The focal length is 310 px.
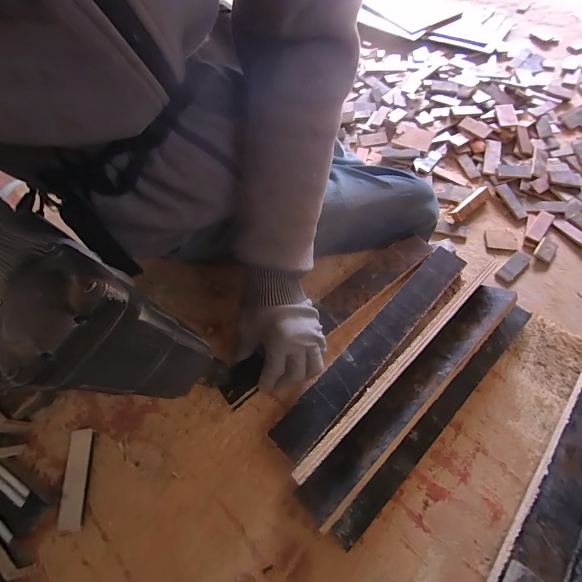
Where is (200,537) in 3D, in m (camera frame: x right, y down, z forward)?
(-0.097, 0.263, 0.335)

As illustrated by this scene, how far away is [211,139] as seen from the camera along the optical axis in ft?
1.14

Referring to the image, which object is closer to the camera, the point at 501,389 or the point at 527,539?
the point at 527,539

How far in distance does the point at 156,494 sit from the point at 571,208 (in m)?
1.70

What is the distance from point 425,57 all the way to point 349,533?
92.76 inches

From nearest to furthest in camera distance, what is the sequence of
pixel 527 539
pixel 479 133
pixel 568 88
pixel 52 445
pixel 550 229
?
pixel 527 539, pixel 52 445, pixel 550 229, pixel 479 133, pixel 568 88

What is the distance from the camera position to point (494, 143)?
145.9cm

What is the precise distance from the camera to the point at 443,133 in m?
1.53

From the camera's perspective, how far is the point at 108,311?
18.3cm

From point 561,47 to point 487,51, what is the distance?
421mm

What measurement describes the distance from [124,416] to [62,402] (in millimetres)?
91

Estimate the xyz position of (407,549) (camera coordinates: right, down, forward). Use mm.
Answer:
(119, 266, 323)

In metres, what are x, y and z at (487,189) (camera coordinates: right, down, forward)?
(0.846, -0.440, 1.356)

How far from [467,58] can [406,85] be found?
1.444 feet

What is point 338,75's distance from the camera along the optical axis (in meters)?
0.29

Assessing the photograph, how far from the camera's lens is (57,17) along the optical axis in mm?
143

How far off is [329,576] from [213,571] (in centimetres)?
11.8

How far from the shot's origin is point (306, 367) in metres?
0.37

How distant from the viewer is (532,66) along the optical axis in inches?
67.34

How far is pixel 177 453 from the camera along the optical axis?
0.38 metres

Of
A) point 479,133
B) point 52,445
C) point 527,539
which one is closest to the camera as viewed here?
point 527,539

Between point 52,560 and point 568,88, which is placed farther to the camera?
point 568,88

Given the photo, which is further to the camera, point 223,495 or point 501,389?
point 501,389
